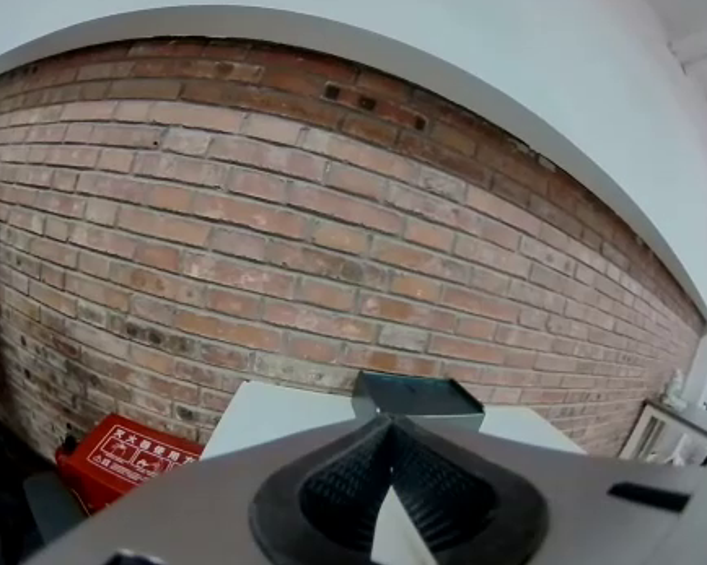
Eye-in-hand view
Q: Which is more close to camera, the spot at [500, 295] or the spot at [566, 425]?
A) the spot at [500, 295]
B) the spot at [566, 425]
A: A
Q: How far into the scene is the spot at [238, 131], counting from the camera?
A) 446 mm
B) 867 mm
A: A
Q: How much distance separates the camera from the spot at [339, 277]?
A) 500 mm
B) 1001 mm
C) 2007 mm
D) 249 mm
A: A
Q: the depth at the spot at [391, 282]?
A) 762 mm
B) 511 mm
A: B
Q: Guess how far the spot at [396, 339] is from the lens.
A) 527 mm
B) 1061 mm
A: A
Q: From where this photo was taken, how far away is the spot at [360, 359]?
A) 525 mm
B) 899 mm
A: A
